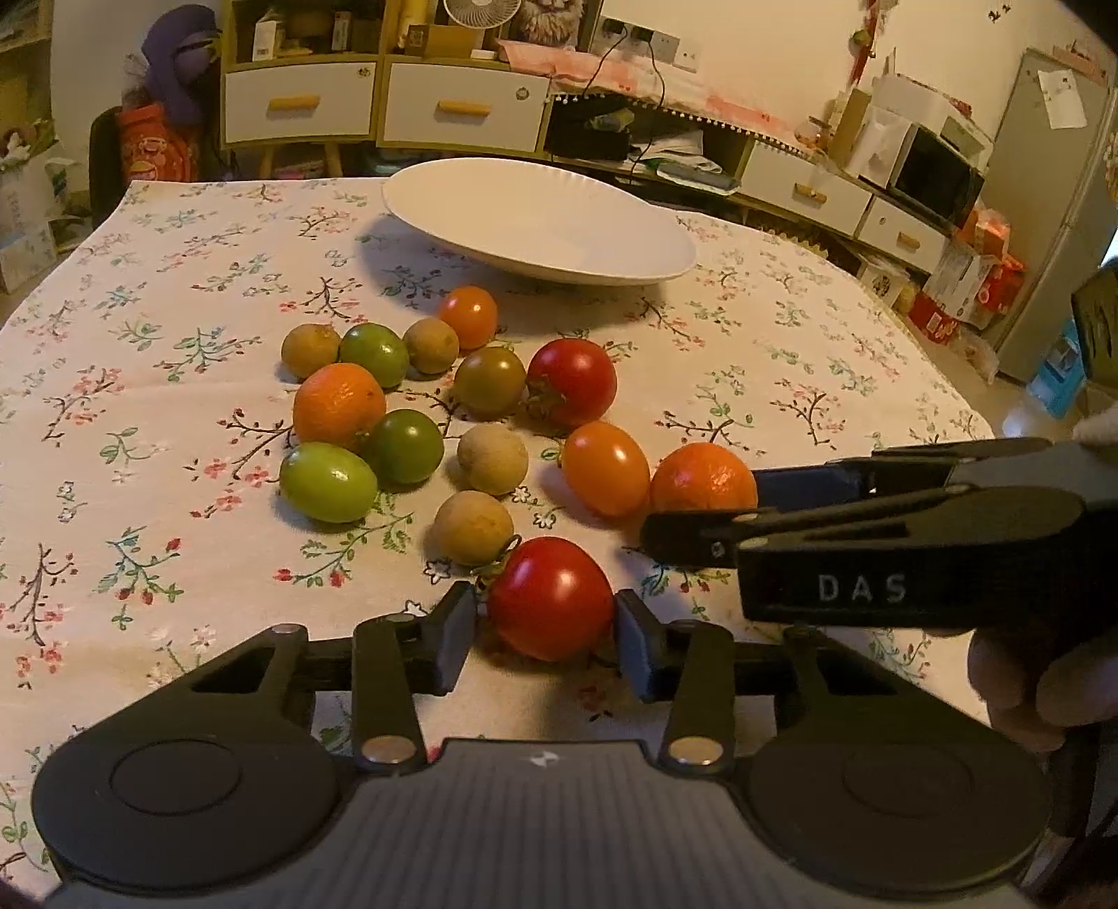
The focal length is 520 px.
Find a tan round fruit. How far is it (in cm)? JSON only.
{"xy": [474, 528], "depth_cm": 16.1}
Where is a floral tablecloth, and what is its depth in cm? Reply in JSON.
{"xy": [175, 392], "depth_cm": 19.5}
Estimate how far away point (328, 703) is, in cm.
13.2
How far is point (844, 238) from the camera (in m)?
1.327
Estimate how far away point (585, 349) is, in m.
0.215
